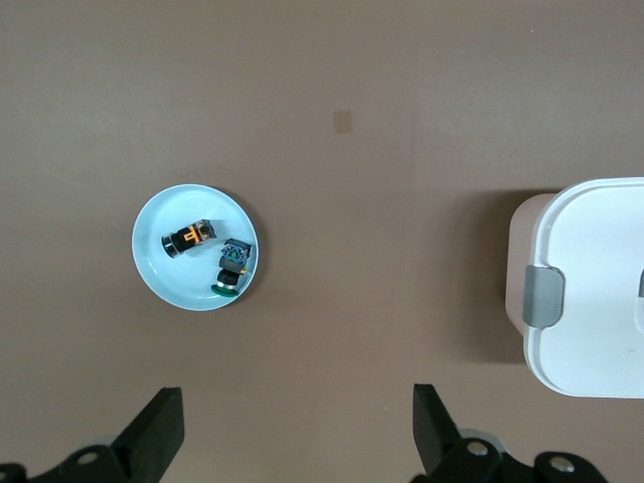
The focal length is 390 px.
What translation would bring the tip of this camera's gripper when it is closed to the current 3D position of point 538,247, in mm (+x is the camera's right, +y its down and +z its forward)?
(228, -61, 231)

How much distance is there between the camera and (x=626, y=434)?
1.921ft

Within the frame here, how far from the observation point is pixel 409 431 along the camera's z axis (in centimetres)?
60.9

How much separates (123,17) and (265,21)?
7.62 inches

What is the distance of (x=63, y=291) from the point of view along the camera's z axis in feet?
1.98

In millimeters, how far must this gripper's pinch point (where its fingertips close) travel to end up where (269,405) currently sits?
497

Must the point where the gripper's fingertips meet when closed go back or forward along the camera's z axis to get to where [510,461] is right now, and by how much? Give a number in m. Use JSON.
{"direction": "back", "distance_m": 0.060}

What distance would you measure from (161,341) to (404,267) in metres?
0.39

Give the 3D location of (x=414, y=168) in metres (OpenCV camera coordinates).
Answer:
(0.122, -0.106, 0.533)

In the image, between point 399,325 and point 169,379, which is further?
point 169,379

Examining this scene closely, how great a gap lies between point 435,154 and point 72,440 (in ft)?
2.44

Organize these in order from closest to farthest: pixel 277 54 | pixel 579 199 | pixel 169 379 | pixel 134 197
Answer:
1. pixel 579 199
2. pixel 277 54
3. pixel 134 197
4. pixel 169 379

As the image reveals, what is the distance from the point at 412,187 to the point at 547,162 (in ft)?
0.60

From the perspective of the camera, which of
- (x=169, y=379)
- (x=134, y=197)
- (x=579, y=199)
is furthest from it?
(x=169, y=379)

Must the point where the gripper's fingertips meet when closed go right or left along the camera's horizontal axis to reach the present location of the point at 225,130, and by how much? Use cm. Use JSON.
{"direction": "left", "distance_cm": 12.7}

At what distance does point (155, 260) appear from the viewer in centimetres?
57.9

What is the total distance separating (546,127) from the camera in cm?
51.2

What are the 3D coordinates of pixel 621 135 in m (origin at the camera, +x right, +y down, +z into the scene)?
(0.389, -0.145, 0.508)

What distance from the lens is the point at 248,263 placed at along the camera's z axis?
0.56 meters

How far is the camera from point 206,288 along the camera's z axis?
1.915 ft

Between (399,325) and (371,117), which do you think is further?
(399,325)

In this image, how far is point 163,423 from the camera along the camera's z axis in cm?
13.2

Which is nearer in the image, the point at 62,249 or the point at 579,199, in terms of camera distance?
the point at 579,199

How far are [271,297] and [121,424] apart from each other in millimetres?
343

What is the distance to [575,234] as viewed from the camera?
1.264 feet

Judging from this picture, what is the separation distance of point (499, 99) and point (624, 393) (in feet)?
1.23

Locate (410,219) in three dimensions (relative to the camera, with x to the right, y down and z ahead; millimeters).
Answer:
(119, -37, 547)
